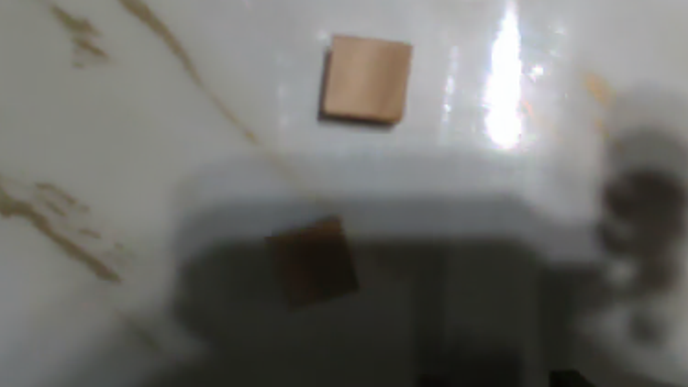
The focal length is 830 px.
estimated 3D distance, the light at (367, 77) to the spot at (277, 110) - 3 cm.
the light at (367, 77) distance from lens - 20 cm.
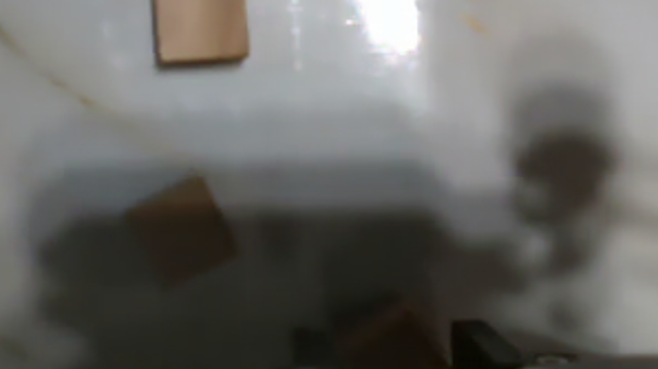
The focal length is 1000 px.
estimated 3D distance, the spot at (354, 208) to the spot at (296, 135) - 2 cm.
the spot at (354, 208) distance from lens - 24 cm.
